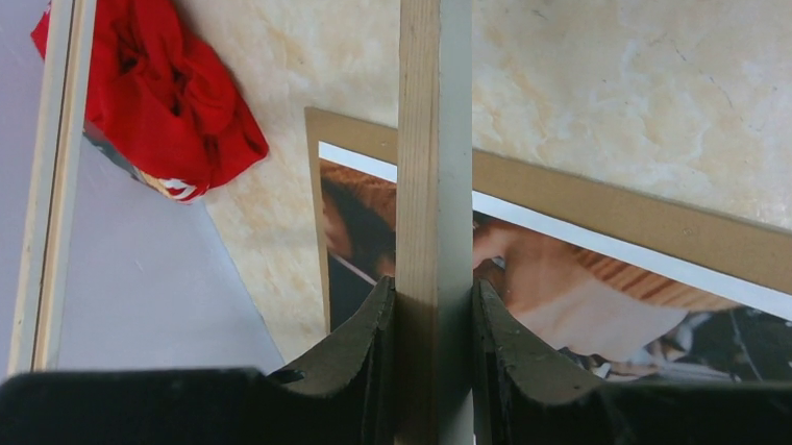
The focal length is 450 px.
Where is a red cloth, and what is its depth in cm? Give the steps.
Pixel: (168, 109)
Edge pixels: (103, 133), (210, 47)
Span in pixels = √((210 − 103)² + (133 − 47)²) = 137 px
True span ≈ 12.8 cm
Depth = focal length × true span ÷ span in pixels = 450 × 12.8 ÷ 137 = 42.0 cm
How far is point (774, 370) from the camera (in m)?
0.285
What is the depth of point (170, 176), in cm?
43.6
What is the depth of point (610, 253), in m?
0.311
